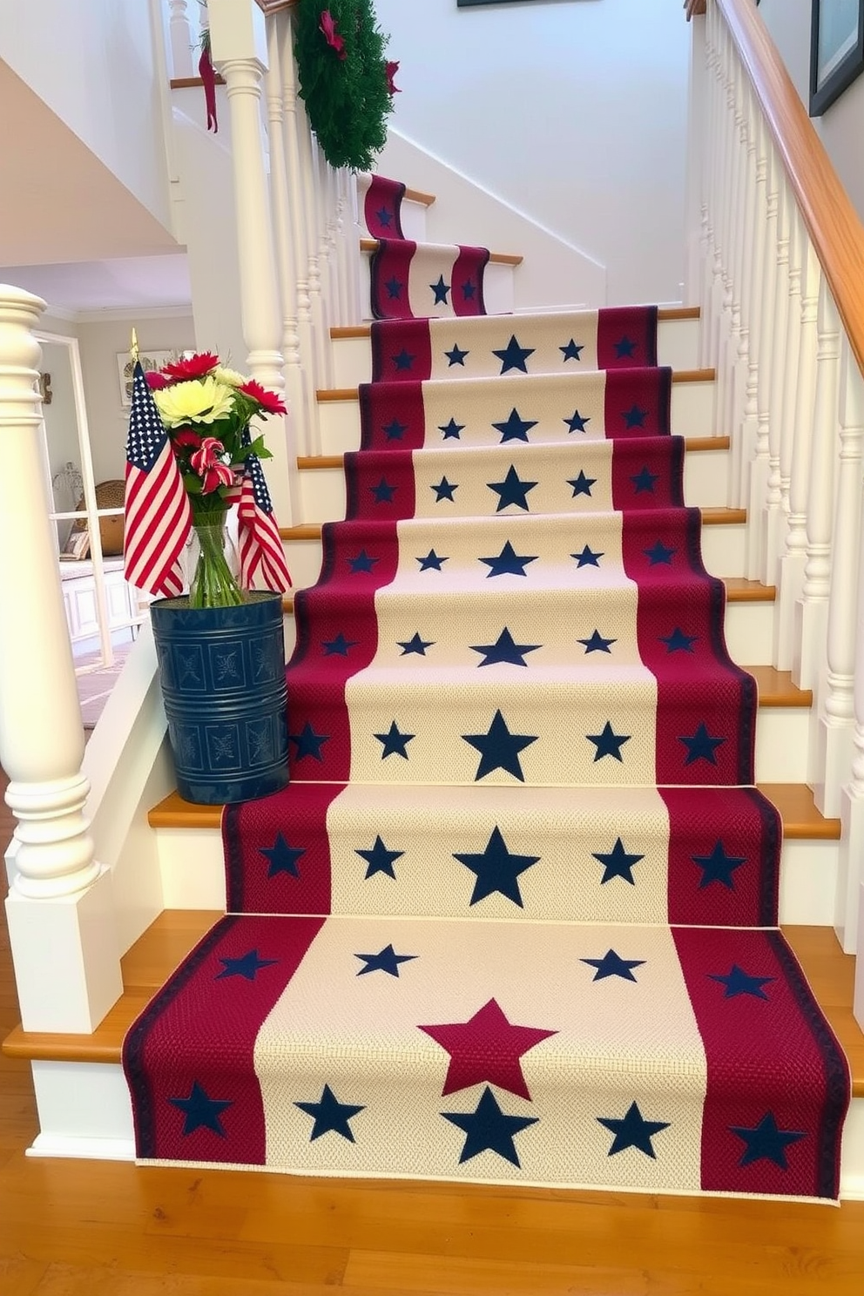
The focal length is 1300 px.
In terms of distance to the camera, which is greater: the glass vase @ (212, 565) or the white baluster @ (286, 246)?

It's the white baluster.

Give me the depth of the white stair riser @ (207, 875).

About 6.6 ft.

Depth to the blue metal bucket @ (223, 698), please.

6.4 ft.

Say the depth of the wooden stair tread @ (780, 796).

Close to 6.4 ft.

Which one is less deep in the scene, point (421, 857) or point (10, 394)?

Looks like point (10, 394).

